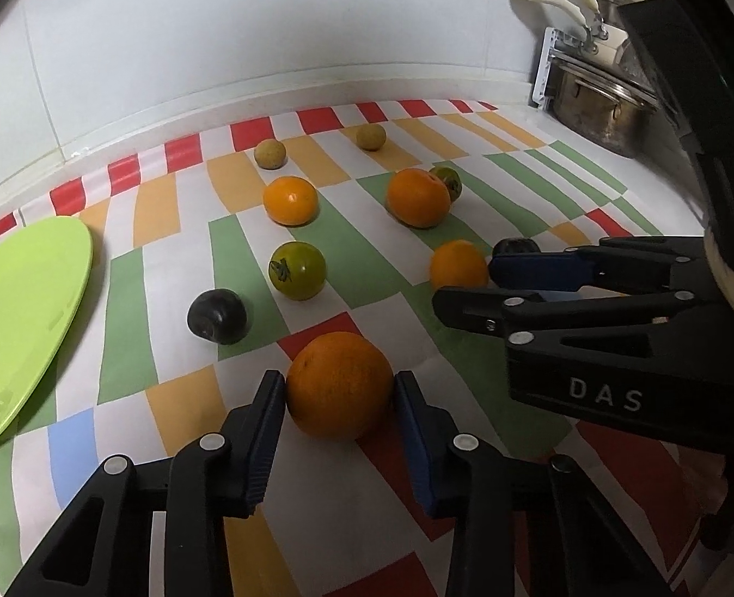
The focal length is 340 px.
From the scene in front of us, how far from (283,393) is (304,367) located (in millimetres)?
13

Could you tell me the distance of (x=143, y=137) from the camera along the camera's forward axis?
247mm

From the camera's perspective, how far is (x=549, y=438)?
0.125 meters

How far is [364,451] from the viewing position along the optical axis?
4.77 inches

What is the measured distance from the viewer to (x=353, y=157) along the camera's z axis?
0.279 meters

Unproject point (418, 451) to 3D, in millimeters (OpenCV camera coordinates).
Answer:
(14, 39, 79)

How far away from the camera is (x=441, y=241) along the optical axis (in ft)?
0.679

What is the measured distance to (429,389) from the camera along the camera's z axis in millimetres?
140

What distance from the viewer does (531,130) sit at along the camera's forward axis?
0.377m

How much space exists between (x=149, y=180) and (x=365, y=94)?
262mm

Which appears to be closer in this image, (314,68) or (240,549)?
(240,549)

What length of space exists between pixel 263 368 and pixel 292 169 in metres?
0.184

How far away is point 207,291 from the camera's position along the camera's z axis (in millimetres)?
142

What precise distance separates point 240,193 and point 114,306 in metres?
0.128

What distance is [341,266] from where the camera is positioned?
0.187 metres

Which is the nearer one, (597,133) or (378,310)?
(378,310)

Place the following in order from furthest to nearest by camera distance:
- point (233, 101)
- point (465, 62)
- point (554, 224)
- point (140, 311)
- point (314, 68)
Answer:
point (465, 62), point (314, 68), point (233, 101), point (554, 224), point (140, 311)

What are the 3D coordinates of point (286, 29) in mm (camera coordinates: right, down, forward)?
(-77, -282, 259)

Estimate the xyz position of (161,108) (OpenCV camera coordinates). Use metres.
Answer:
(-0.202, -0.192, 0.249)

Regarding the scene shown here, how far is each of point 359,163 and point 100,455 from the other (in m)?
0.276

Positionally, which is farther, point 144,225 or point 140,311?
point 144,225

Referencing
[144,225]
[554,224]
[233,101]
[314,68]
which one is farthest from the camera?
[314,68]

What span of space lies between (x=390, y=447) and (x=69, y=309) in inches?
7.18
